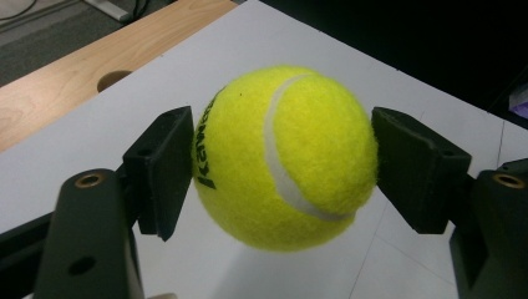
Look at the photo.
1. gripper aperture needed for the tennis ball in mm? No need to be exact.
Around 66 millimeters.
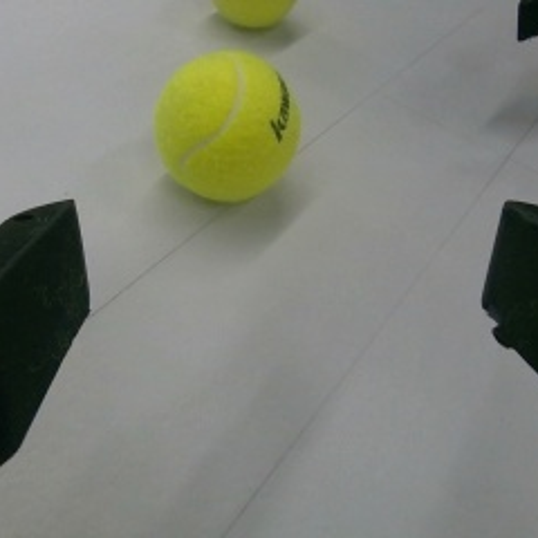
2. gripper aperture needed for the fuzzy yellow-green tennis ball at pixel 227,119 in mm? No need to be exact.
Around 62 millimeters.
